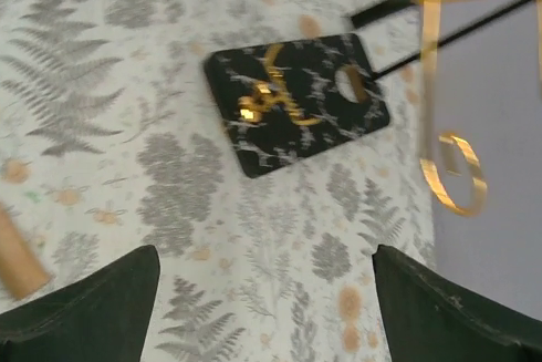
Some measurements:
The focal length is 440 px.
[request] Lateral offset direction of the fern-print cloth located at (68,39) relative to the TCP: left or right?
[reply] Left
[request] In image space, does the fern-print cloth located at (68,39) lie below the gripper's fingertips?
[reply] No
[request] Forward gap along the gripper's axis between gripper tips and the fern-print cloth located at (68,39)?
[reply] ~276mm
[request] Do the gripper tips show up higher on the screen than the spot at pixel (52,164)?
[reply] No
